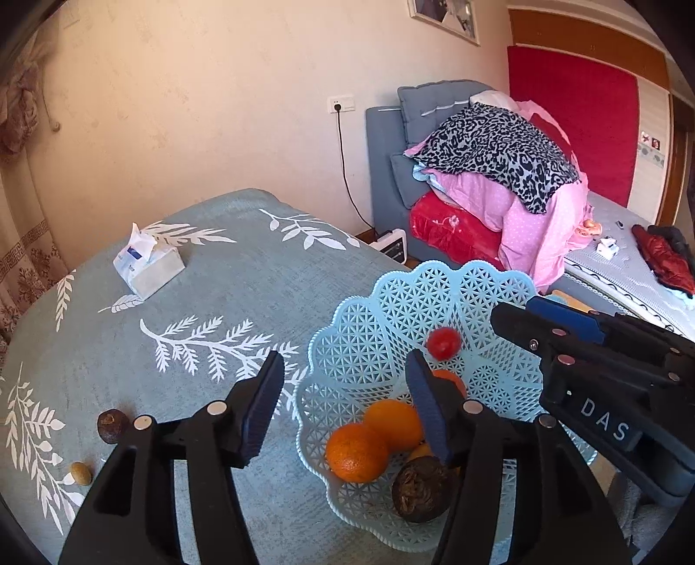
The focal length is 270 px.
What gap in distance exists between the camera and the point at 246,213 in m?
0.489

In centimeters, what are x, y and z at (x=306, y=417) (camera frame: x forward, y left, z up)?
(15.8, 2.4, -8.4)

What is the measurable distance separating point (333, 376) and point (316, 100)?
4.528 feet

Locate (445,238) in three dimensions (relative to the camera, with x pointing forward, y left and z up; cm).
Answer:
(130.7, -52.2, 25.3)

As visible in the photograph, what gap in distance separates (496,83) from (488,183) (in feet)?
7.505

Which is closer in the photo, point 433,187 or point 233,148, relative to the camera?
point 233,148

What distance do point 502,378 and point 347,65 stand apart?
1580 millimetres

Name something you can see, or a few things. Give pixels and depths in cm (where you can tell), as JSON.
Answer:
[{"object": "grey-blue leaf-print tablecloth", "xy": [196, 304], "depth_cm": 30.4}, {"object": "light blue lattice basket", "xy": [390, 304], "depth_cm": 22.7}, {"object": "small tan fruit", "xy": [81, 473]}, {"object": "dark round fruit", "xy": [112, 426]}, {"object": "tissue pack", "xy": [148, 270], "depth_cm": 31.0}, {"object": "dark wrinkled fruit", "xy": [419, 488], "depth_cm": 10.8}]

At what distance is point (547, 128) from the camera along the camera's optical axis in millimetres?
1292

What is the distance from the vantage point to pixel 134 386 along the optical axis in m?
0.210

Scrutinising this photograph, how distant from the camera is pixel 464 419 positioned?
0.228ft

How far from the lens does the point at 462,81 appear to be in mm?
1394

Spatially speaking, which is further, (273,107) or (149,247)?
(273,107)

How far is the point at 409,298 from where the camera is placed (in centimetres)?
23.1

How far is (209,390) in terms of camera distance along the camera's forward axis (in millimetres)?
214

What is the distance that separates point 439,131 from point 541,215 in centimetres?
77.3

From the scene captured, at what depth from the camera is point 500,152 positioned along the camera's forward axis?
94.1 centimetres

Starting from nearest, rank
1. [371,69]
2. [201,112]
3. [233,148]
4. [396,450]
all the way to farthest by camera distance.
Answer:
[396,450] → [201,112] → [233,148] → [371,69]
